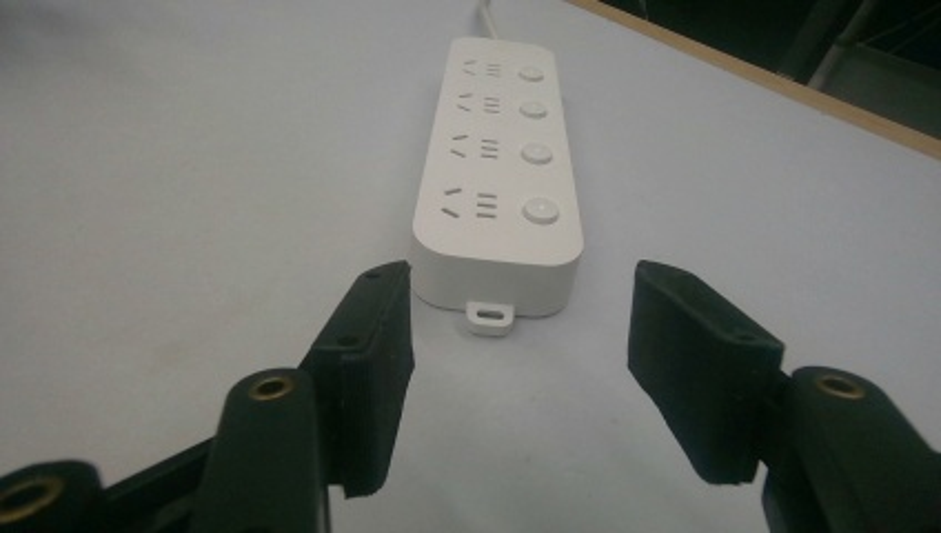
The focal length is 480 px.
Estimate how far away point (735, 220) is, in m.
0.26
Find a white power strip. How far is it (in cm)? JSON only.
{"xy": [498, 243], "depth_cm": 17.9}
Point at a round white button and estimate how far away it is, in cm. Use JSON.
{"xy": [540, 209], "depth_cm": 19.1}
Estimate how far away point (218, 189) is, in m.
0.23
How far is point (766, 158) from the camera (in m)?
0.31
